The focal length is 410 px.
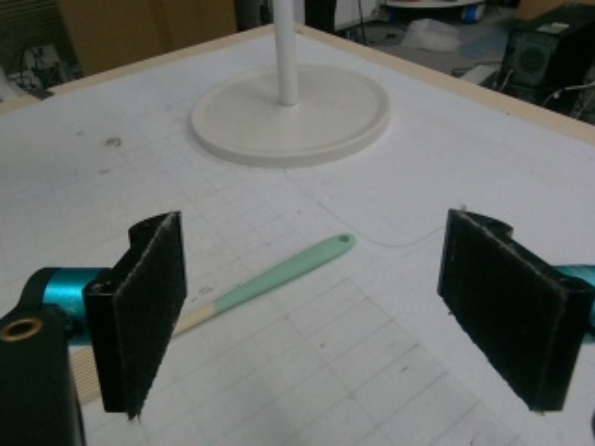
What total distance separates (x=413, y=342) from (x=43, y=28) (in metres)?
2.618

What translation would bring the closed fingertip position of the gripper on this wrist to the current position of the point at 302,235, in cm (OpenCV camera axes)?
(0.1, 0.2, 17.9)

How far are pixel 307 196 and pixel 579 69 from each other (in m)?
1.615

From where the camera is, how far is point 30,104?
49.5 cm

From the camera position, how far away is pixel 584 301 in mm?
67

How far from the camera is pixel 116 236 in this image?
0.300 metres

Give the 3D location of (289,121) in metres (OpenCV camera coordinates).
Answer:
(-0.009, -0.099, 0.397)

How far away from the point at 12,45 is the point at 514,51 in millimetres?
2380

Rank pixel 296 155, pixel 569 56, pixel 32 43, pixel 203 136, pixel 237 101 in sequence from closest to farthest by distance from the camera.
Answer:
1. pixel 296 155
2. pixel 203 136
3. pixel 237 101
4. pixel 569 56
5. pixel 32 43

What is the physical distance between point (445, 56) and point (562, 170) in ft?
7.042

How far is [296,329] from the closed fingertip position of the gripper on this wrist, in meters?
0.133

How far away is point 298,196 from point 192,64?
34.7 cm

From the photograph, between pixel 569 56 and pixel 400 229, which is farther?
pixel 569 56

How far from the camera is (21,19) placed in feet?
6.643

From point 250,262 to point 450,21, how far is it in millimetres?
2881

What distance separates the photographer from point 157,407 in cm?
20.2

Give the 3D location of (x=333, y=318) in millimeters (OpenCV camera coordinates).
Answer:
(21, 56, 238)

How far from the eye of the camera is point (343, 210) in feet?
1.019

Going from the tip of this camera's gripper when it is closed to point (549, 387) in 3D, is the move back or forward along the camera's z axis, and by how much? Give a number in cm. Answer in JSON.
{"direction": "back", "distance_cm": 4.0}

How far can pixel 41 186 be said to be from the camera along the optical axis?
1.169 feet

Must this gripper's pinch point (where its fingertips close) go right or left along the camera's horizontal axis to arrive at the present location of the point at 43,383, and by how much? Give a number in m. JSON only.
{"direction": "left", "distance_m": 0.034}

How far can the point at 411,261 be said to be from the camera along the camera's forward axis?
26.9 cm

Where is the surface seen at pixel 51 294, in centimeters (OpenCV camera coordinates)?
(-4.5, 1.3, 7.1)

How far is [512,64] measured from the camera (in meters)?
1.483

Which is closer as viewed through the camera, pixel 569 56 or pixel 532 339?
pixel 532 339

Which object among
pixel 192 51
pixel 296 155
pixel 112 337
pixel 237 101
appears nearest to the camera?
pixel 112 337
